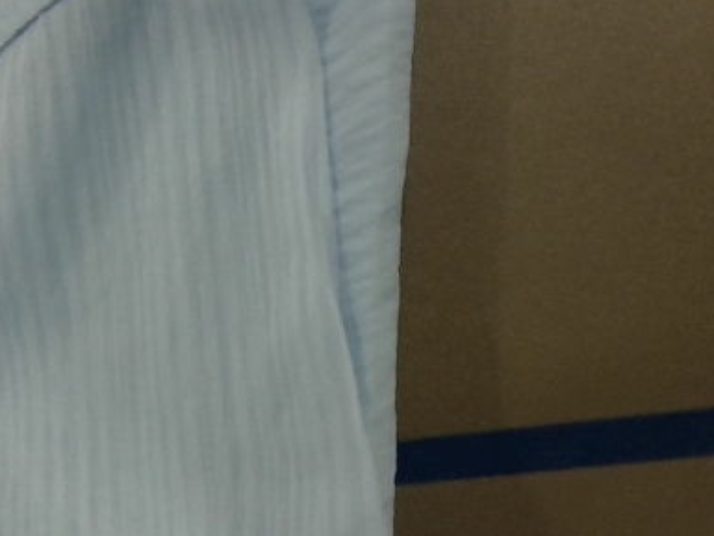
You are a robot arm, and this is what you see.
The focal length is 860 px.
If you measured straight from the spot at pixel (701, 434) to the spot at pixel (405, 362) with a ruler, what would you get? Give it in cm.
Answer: 6
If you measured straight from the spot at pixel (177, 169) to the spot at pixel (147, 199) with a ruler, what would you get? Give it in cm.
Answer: 1
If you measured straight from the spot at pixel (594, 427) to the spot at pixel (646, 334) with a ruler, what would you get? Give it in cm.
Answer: 2
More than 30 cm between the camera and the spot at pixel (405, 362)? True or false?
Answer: False.
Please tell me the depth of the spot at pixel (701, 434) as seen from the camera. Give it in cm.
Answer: 19
